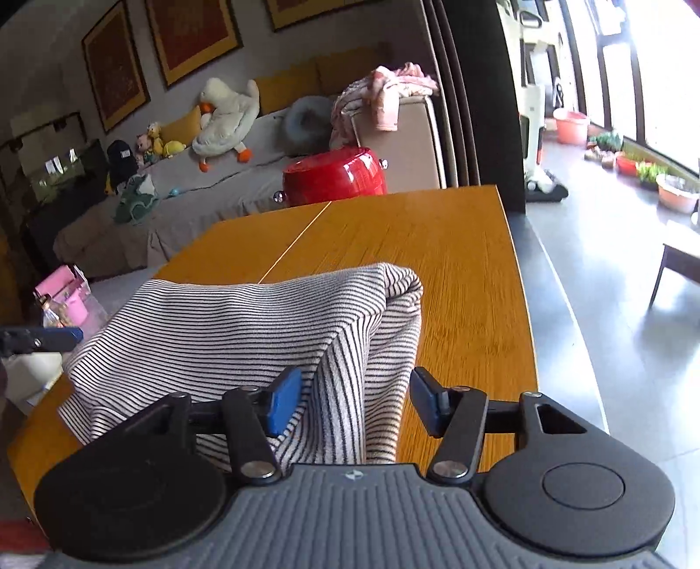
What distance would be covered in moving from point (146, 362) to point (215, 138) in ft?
5.821

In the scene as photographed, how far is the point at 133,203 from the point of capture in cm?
163.7

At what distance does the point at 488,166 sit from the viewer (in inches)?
49.25

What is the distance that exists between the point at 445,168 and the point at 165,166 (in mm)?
1844

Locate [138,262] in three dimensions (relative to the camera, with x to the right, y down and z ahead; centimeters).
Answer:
(-116.8, -18.3, 148.1)

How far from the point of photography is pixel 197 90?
168.2cm

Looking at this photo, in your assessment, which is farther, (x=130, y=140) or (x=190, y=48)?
(x=130, y=140)

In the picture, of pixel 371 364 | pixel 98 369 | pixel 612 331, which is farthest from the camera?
pixel 612 331

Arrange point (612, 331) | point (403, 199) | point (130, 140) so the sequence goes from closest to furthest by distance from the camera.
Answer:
point (403, 199) → point (612, 331) → point (130, 140)

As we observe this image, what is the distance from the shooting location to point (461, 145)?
3.377 feet

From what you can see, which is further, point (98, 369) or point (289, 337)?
point (98, 369)

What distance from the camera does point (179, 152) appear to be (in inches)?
70.07

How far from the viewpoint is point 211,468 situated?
0.172ft

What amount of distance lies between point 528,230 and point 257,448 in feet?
5.207

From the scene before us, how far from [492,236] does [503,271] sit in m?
0.071

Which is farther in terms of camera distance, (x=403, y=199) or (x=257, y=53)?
(x=257, y=53)

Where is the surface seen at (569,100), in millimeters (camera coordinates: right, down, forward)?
(2517, -2297, 2666)

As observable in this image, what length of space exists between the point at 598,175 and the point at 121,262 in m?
3.269

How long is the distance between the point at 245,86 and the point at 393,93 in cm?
131.8

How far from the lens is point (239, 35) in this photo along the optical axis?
1421 millimetres

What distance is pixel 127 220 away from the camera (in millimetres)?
1631

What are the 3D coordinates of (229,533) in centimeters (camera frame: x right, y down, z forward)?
(-1.9, 3.6, 3.7)

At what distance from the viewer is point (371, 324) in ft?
0.654
